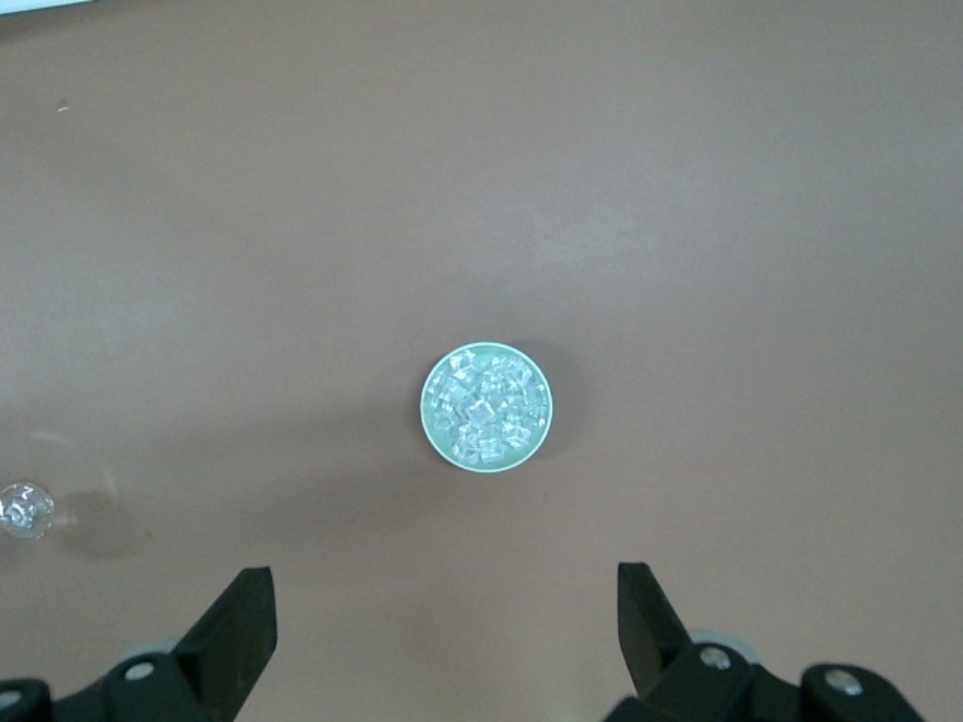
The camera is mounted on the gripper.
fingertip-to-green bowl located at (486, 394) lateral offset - Right: 0.7 inches
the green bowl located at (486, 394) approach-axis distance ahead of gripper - 17.6 inches
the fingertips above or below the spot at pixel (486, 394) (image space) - Below
